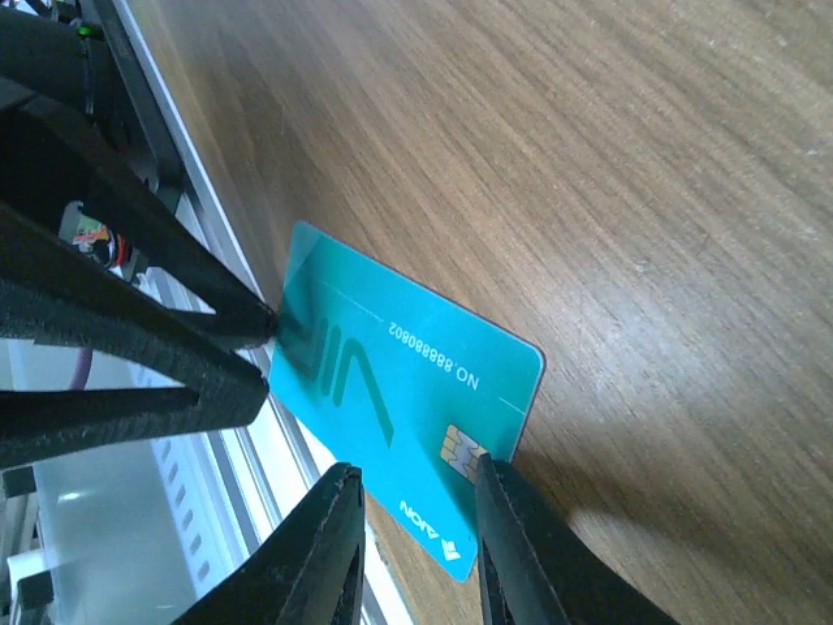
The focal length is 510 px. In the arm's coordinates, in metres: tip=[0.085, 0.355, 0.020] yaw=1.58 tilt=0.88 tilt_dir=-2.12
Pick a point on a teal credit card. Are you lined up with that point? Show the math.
Teal credit card: at (406, 383)
Going straight down, the gripper lands at: (459, 475)
Offset right in the image ≈ -0.015 m
Offset up in the image ≈ 0.016 m
Image right, in the arm's axes = (cos(yaw), sin(yaw)) = (cos(1.58), sin(1.58)) = (-0.009, 1.000)
Image up, in the arm's axes = (-sin(yaw), cos(yaw)) = (-1.000, -0.009)
Move = offset right × image right + offset up × image up = -0.015 × (-0.009, 1.000) + 0.016 × (-1.000, -0.009) = (-0.016, -0.015) m
Target = tip + move = (0.085, 0.355) + (-0.016, -0.015) = (0.069, 0.340) m
Distance to move = √((-0.016)² + (-0.015)²) = 0.022 m
Lined up (within 0.02 m)? 0.022 ≥ 0.02, so no
